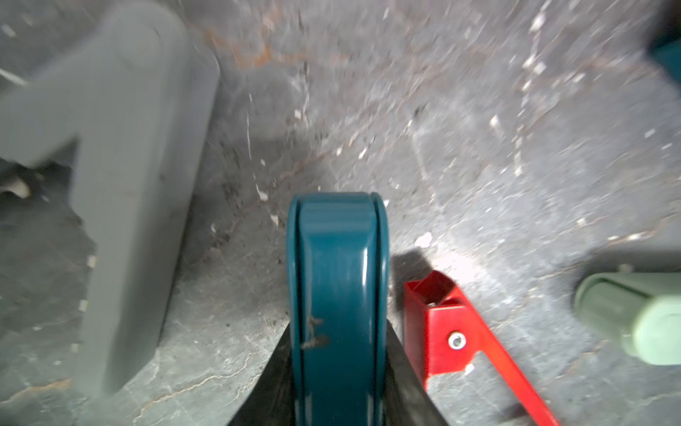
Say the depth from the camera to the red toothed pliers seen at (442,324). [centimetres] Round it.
10
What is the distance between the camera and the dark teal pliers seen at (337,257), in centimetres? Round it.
6
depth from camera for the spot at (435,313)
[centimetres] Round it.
10
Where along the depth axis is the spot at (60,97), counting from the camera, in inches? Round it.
3
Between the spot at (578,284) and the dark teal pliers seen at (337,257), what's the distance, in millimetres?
147
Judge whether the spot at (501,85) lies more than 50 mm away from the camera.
yes
